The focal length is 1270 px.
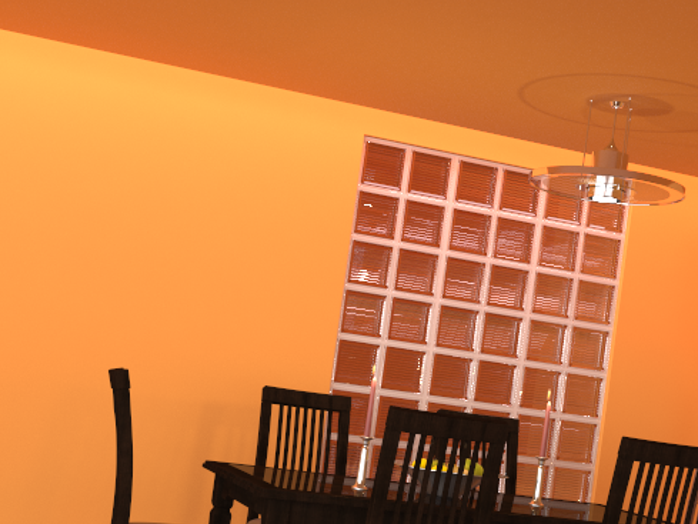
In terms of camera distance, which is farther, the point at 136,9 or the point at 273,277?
the point at 273,277

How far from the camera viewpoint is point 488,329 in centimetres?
461

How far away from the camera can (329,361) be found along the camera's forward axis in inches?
173

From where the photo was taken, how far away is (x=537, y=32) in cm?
301

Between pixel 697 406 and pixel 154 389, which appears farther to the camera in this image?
pixel 697 406

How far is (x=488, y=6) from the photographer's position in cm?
287

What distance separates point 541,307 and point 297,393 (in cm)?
121

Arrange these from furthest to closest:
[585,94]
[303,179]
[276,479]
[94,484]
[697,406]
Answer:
1. [697,406]
2. [303,179]
3. [94,484]
4. [585,94]
5. [276,479]

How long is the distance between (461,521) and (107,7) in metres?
1.61

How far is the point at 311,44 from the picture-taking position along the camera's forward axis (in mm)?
3410

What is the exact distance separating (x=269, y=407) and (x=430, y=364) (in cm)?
90

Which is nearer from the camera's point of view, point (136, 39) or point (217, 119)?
point (136, 39)

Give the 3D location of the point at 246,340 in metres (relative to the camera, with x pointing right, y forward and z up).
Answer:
(-0.35, 4.32, -0.27)

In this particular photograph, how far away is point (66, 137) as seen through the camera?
4.18 m

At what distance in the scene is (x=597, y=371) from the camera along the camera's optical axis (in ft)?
15.5

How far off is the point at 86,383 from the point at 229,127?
3.22 feet

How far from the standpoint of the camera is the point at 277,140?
4.39 m

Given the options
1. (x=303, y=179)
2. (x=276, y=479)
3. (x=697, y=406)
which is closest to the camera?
(x=276, y=479)

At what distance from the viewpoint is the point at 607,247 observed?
188 inches

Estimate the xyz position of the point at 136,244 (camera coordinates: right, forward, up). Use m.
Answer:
(-0.70, 4.23, 0.05)

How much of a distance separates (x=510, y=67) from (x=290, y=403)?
3.99 feet

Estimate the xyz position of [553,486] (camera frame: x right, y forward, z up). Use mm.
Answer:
(759, 4642, -833)

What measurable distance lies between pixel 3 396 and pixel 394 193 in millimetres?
1510
